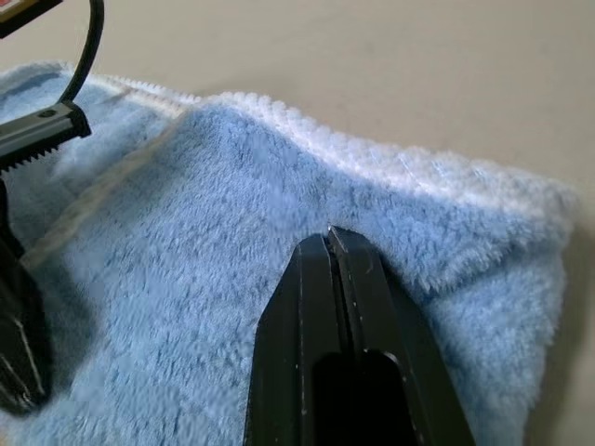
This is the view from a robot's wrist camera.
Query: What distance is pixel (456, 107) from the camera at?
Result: 124 mm
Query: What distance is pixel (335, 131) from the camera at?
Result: 130 mm
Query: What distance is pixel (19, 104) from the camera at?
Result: 207 mm
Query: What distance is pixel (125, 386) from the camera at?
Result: 87 mm
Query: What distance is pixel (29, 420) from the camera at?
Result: 87 mm
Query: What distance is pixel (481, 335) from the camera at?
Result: 70 mm
